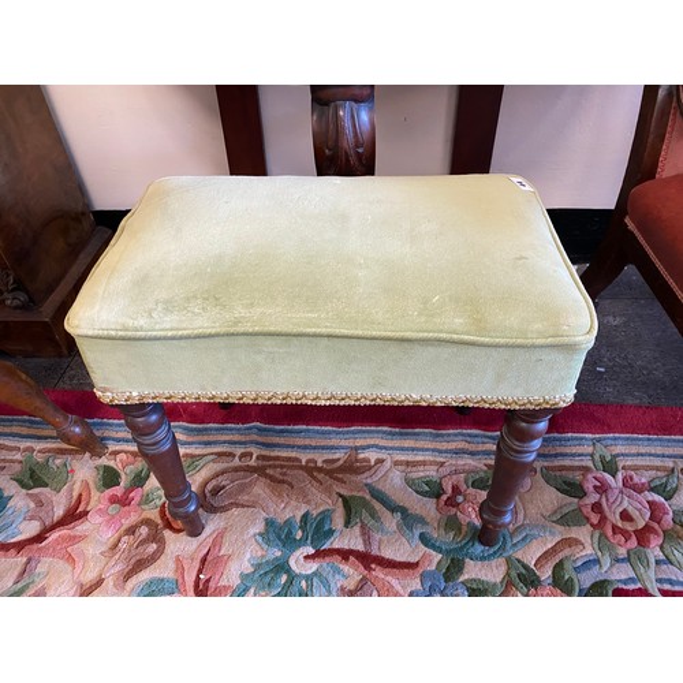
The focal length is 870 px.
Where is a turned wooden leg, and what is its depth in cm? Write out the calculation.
Location: (511, 469)
Edges: (484, 544), (533, 410)
Apparent size = sqrt((533 - 484)**2 + (544 - 410)**2) = 143 px
Physical size ~ 16.5 cm
Distance = focal length * physical size / apparent size = 870 * 16.5 / 143 = 100.4 cm
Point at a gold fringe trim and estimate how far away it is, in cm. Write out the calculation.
Location: (332, 398)
Edges: (99, 398), (570, 402)
Apparent size = sqrt((570 - 99)**2 + (402 - 398)**2) = 471 px
Physical size ~ 51.8 cm
Distance = focal length * physical size / apparent size = 870 * 51.8 / 471 = 95.7 cm
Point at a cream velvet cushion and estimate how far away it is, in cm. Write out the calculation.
Location: (336, 294)
Edges: (78, 298), (586, 298)
Apparent size = 586 - 78 = 508 px
Physical size ~ 54.5 cm
Distance = focal length * physical size / apparent size = 870 * 54.5 / 508 = 93.3 cm
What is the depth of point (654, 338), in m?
1.50
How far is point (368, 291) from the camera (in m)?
0.91
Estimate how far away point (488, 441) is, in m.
1.30
